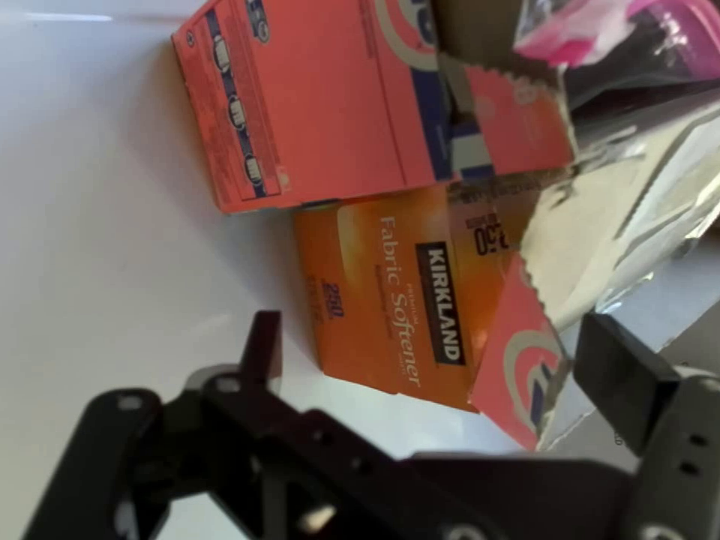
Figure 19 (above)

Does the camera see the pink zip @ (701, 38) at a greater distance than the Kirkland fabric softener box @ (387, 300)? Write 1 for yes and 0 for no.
0
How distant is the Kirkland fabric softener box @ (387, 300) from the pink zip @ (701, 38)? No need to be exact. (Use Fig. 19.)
roughly 16 centimeters
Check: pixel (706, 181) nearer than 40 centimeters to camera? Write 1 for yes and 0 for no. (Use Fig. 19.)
1
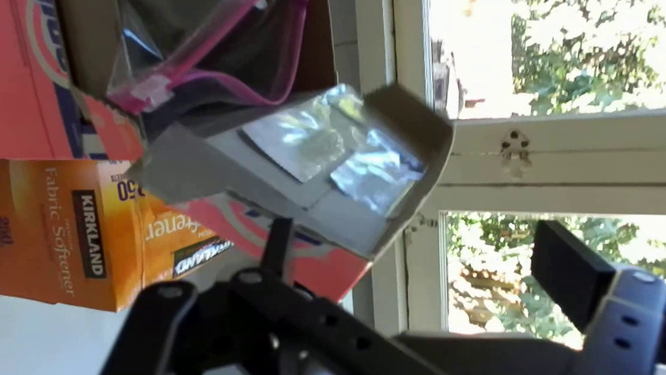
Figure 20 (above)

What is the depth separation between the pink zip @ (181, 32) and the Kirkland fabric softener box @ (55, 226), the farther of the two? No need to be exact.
Just about 9 centimeters.
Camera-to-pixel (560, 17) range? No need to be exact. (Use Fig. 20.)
68 centimeters from the camera.
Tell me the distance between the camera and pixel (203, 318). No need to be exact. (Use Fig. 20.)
Approximately 11 centimeters.
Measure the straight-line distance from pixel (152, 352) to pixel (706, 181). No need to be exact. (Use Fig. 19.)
Around 27 centimeters.
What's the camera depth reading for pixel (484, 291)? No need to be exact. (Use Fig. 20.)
That's 81 centimeters.
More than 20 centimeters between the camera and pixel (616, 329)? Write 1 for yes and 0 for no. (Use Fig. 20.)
0
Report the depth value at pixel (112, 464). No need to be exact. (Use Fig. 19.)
Its depth is about 9 centimeters.
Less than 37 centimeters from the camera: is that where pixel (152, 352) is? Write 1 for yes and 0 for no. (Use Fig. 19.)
1
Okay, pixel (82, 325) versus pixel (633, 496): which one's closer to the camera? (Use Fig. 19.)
That would be pixel (633, 496).
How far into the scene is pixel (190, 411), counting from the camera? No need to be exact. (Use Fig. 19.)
About 11 centimeters from the camera.
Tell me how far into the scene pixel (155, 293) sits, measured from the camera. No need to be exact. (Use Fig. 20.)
The depth is 11 centimeters.
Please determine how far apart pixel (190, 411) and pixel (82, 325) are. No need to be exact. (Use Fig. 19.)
I get 18 centimeters.
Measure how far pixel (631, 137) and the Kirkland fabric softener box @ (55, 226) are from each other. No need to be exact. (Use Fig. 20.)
Around 75 centimeters.
